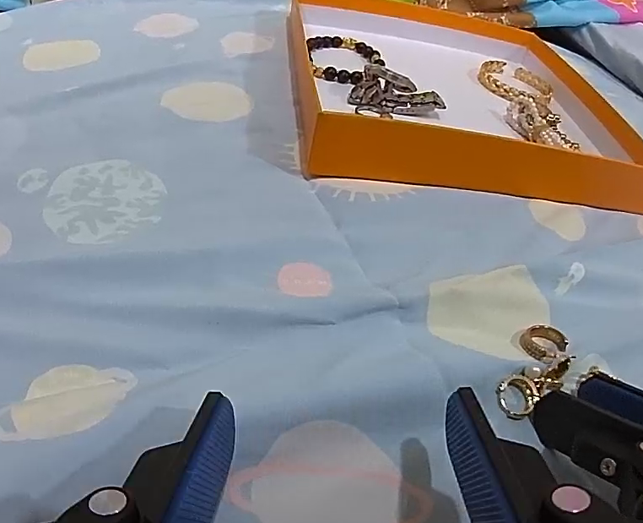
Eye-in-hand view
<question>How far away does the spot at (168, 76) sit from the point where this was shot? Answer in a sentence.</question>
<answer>That's 271 millimetres.</answer>
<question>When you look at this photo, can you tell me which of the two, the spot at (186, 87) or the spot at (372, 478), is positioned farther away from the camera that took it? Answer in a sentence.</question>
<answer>The spot at (186, 87) is more distant.</answer>
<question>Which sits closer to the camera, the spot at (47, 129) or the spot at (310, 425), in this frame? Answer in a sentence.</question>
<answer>The spot at (310, 425) sits closer.</answer>
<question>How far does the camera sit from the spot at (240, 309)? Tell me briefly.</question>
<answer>Roughly 169 millimetres from the viewpoint.</answer>
